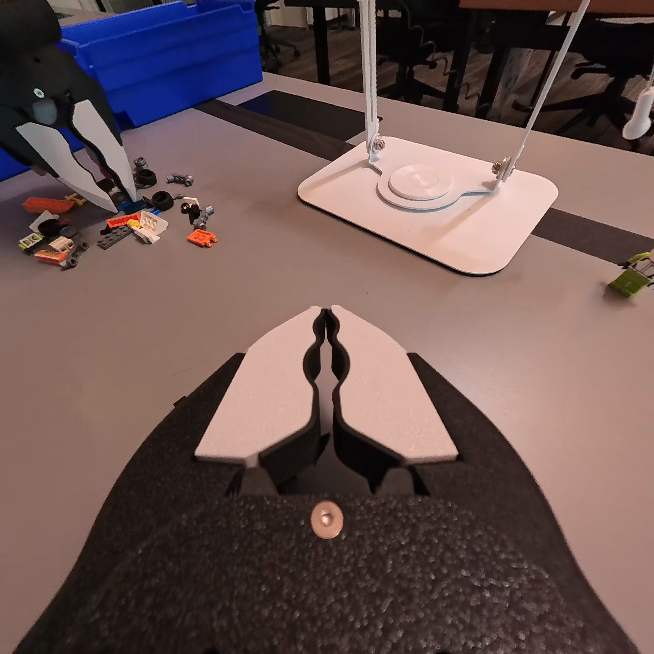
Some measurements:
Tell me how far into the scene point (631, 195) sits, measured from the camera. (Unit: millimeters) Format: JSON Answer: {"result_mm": 256}
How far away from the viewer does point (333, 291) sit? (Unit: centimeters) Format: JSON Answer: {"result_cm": 22.1}
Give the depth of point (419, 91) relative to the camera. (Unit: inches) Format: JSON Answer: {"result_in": 74.7}
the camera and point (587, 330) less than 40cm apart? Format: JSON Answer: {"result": true}
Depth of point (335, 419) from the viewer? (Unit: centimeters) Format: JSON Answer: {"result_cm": 7.5}
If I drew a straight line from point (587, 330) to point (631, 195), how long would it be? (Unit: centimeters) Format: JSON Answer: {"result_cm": 18.3}
